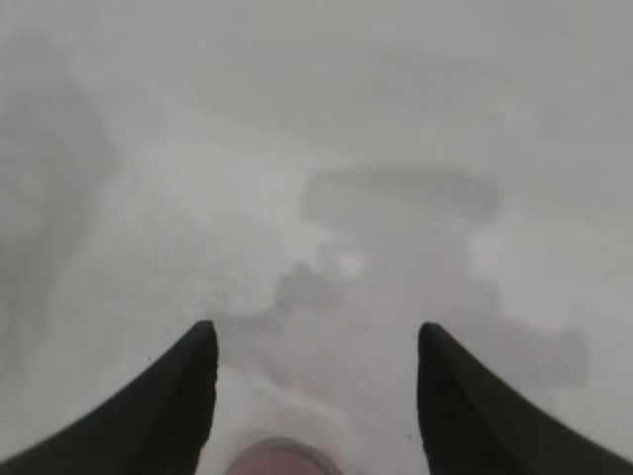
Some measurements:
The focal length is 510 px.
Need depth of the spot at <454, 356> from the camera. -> ~4.0 inches
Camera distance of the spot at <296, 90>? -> ~10.5 inches
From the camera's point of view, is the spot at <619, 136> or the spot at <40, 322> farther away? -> the spot at <40, 322>
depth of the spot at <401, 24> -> ~10.3 inches
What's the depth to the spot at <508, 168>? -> ~9.7 inches
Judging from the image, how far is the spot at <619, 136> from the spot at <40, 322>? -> ~12.3 inches
